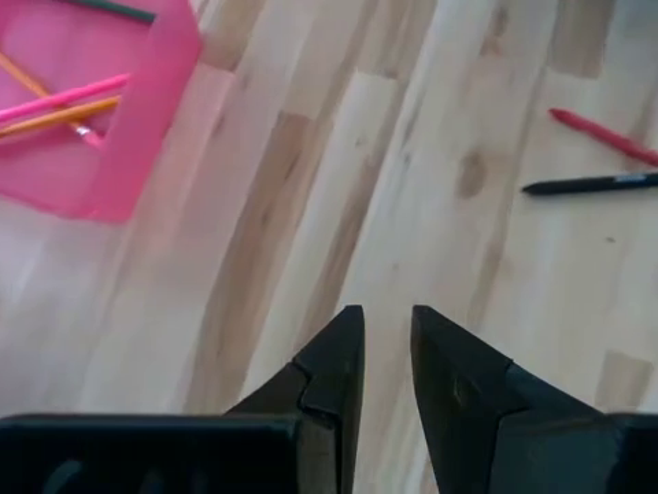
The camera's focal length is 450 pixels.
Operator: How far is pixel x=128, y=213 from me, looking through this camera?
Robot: It's roughly 0.334 m from the lens.
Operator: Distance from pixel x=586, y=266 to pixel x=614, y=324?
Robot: Roughly 0.043 m in a straight line.
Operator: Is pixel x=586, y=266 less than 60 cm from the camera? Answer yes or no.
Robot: Yes.
